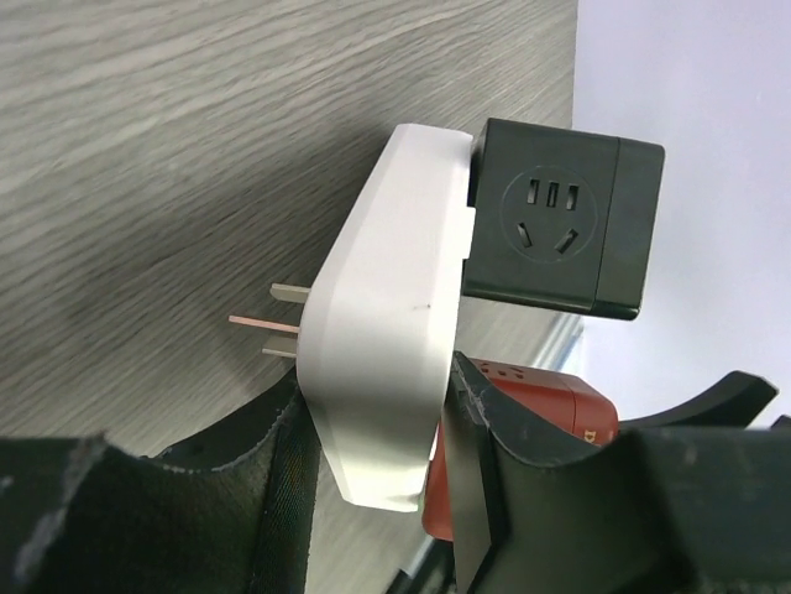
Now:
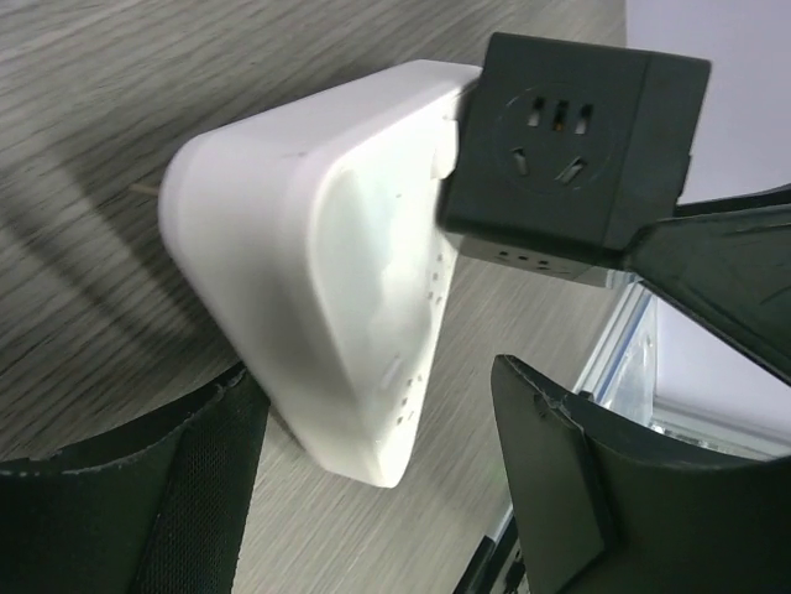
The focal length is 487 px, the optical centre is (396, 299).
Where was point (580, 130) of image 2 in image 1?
moved
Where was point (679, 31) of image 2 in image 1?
[619, 90]
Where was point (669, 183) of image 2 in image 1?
moved
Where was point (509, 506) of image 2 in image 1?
[427, 539]
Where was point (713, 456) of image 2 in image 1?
on the gripper
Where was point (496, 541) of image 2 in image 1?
[411, 575]
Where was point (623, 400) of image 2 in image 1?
hidden
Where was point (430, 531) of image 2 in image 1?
[343, 560]
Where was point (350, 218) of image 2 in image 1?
moved
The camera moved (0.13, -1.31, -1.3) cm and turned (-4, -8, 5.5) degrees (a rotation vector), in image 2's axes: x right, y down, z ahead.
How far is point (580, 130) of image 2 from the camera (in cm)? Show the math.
Same point in image 1: it moved, so can't triangulate
Estimated depth ≈ 12.4 cm
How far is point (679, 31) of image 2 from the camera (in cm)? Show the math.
Same point in image 1: (619, 90)
Lens distortion: small
With the camera's turn undone = (619, 90) rotated by (4, 8, -5.5) degrees = (692, 3)
Disparity in y = 3 - 31 = -28 px
Pixels from centre = 3 - 299 = -296 px
Depth = (focal length · move down - pixels from centre · move ahead) / disparity = (487 · (-1.31) - (-296) · (-1.3)) / (-28) = (-637.97 - 384.8) / (-28) = -1022.77 / (-28) = 36.5 cm
